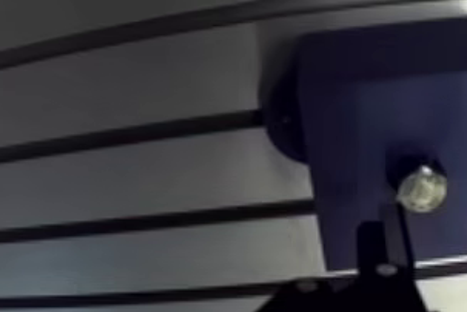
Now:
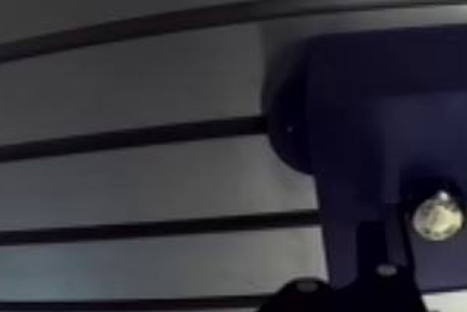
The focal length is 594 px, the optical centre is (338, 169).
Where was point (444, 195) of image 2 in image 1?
[426, 170]
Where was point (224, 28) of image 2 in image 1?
[221, 28]
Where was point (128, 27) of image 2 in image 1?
[132, 29]
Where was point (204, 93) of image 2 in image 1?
[203, 90]
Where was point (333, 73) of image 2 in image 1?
[322, 64]
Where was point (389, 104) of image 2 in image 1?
[373, 89]
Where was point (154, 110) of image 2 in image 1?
[157, 107]
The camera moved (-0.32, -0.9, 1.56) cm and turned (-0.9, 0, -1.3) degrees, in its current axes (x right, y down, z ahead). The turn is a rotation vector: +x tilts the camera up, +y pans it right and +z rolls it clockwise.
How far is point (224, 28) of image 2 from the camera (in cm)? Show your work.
Same point in image 1: (221, 28)
Lens distortion: too large to triangulate
Depth ≈ 23.1 cm
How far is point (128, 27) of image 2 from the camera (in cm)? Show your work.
Same point in image 1: (132, 29)
Lens distortion: too large to triangulate
Depth ≈ 23.5 cm
